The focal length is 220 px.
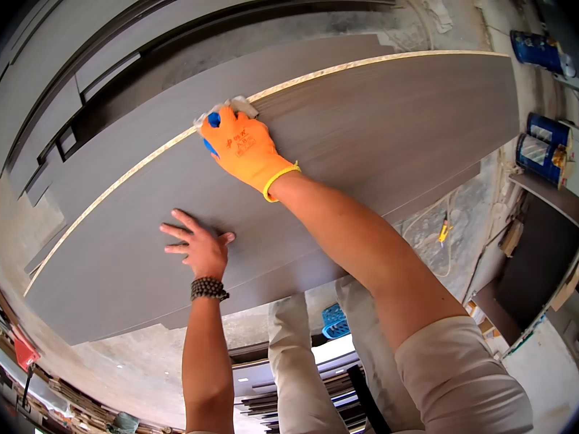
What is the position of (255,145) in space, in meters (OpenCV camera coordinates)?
(-0.056, -0.117, 0.352)

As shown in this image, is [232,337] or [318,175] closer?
[318,175]

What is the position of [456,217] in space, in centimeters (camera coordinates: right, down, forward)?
(99.2, -0.2, 105.7)

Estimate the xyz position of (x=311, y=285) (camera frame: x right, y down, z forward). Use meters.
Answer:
(0.075, 0.232, 0.726)

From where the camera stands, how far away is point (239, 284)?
581mm

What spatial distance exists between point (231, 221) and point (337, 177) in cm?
26.3

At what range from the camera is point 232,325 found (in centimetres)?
104.3

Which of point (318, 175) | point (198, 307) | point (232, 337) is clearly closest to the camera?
point (198, 307)

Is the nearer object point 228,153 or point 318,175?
point 228,153

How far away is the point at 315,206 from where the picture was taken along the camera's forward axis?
0.296 m

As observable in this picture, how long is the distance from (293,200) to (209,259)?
0.709ft

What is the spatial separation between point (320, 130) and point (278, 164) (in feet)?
0.476

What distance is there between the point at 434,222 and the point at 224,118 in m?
1.132

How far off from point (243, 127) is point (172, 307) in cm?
55.0

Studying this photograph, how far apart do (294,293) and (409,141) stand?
57.5cm

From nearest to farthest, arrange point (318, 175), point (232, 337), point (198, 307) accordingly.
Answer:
point (198, 307) < point (318, 175) < point (232, 337)

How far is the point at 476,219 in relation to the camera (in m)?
1.125

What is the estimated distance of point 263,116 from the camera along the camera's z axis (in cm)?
40.1

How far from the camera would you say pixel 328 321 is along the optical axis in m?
1.068

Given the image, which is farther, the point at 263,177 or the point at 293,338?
the point at 293,338

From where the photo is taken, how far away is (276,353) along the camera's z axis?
0.511 meters

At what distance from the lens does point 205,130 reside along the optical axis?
1.118ft

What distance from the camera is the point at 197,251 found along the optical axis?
426 mm
